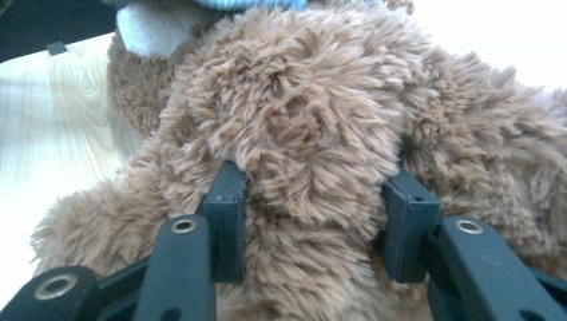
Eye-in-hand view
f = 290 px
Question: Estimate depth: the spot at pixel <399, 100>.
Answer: About 8.9 cm.

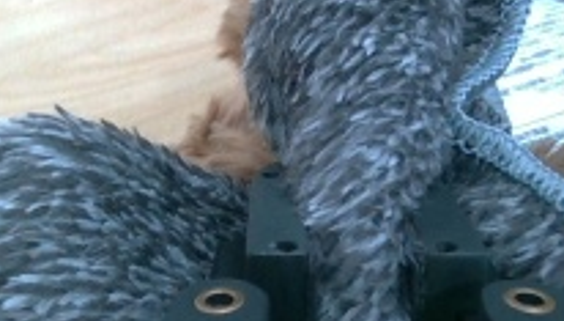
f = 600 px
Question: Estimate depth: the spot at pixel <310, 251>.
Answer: About 9.1 cm.

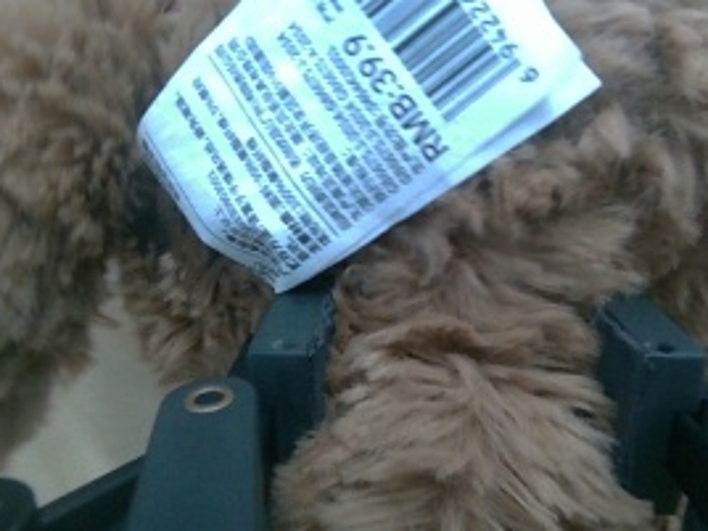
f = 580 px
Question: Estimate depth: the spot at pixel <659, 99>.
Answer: About 7.4 cm.

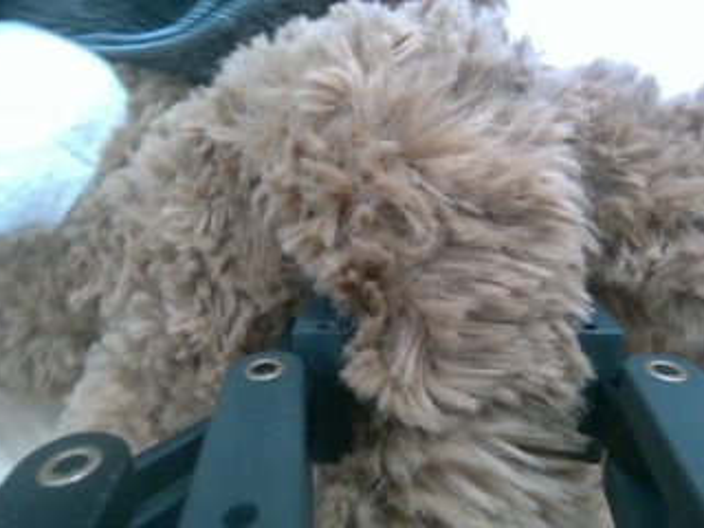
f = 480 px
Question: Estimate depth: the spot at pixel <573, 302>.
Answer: About 7.2 cm.

